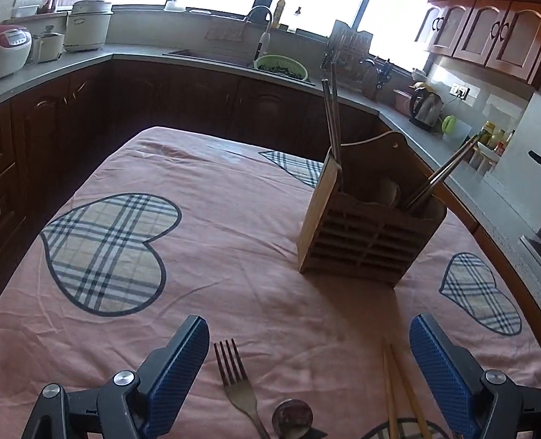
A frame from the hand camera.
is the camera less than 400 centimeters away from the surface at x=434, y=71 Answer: yes
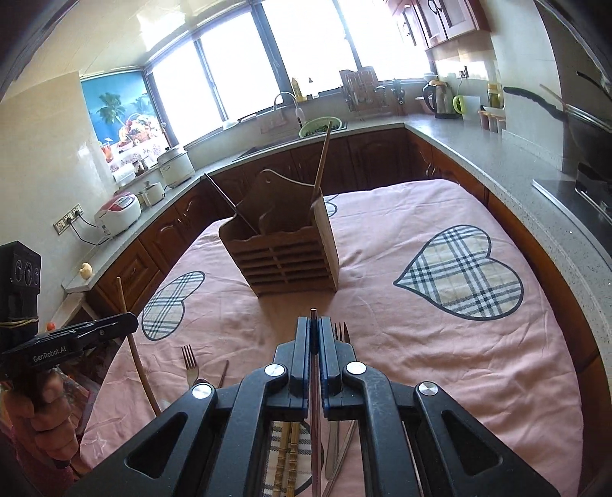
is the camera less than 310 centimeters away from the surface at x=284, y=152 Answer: yes
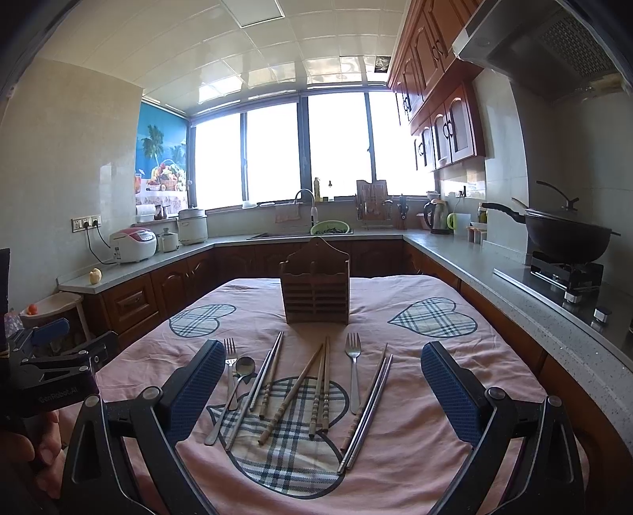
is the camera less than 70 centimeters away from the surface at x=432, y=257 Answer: no
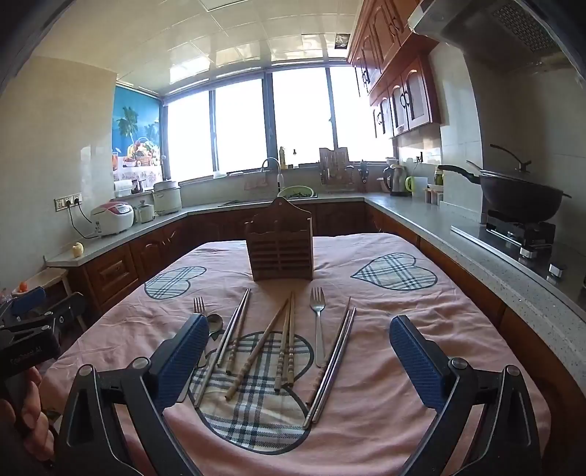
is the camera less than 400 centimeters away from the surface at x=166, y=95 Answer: yes
